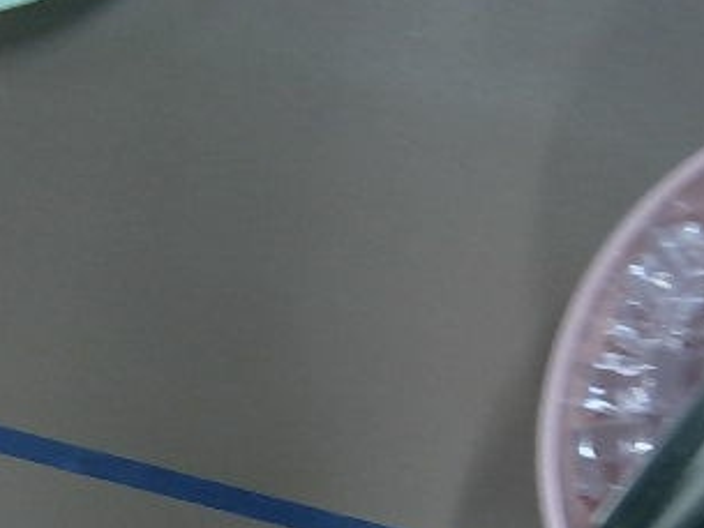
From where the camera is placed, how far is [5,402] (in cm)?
39.2

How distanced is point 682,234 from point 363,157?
117mm

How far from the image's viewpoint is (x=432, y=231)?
0.39 m

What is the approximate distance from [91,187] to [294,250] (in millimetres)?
77

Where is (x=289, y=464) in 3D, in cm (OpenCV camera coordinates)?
(-2.3, 7.4, 38.8)

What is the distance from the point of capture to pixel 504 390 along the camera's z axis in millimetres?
387

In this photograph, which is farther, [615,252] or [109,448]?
[109,448]

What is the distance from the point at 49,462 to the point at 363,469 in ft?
0.38

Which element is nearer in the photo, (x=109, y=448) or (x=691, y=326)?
(x=691, y=326)

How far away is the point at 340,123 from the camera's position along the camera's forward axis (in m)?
0.40

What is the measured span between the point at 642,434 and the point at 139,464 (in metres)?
0.18

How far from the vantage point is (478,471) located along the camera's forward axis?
1.265 ft

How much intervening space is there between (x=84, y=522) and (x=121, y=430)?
0.04 meters

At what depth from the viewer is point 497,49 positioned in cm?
39.5

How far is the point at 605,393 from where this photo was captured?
0.35 m

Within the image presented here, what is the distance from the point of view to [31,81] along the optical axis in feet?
1.31

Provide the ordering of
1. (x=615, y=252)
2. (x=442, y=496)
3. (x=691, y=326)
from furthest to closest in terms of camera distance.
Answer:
1. (x=442, y=496)
2. (x=691, y=326)
3. (x=615, y=252)

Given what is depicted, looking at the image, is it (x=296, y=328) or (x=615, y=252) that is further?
(x=296, y=328)

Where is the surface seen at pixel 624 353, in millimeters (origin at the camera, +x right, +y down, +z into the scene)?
(92, 30, 356)

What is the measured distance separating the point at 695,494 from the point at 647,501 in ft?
0.05

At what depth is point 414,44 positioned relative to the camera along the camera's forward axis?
0.40m

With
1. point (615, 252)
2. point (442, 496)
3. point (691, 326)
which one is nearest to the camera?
point (615, 252)

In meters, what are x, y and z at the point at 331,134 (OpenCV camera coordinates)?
(-0.007, -0.047, 0.395)
